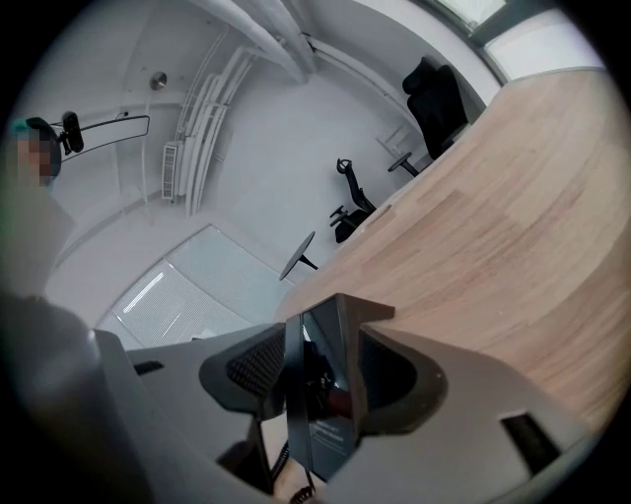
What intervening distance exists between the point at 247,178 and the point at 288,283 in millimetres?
2024

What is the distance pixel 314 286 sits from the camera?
549mm

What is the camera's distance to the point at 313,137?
1662 mm

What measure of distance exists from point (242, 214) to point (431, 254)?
9.489 feet

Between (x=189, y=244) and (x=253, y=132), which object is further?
(x=189, y=244)

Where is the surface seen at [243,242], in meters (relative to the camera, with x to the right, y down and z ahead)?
(-1.445, -0.188, 2.699)

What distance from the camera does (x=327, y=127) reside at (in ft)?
5.111

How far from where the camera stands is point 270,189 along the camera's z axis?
2169 millimetres

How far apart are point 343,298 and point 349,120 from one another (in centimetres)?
215.0

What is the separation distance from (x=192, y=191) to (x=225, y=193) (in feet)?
1.892

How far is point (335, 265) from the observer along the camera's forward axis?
497mm

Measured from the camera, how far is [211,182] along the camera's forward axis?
230.0 centimetres

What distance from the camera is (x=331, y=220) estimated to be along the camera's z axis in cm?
224.4

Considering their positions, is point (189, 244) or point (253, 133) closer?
point (253, 133)

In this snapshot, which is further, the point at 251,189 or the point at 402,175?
the point at 251,189

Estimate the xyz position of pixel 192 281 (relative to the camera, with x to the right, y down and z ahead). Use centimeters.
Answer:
(-184.1, 42.3, 179.8)

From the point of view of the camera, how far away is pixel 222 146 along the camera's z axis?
1.901m
